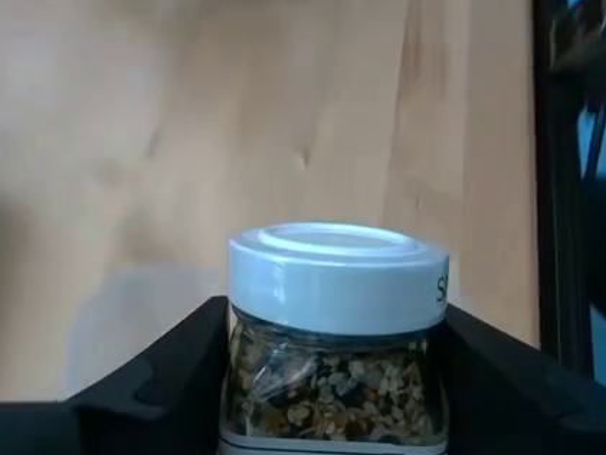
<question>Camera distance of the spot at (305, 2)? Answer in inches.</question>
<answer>12.9 inches</answer>
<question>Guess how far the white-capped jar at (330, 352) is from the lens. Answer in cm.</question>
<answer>7.6 centimeters</answer>
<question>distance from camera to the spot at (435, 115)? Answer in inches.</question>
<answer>12.1 inches</answer>
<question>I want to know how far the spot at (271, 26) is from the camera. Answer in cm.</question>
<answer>31.4 centimeters</answer>
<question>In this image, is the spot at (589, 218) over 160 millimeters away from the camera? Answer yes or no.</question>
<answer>yes</answer>
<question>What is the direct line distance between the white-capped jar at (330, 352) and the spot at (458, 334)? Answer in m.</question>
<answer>0.025 meters</answer>
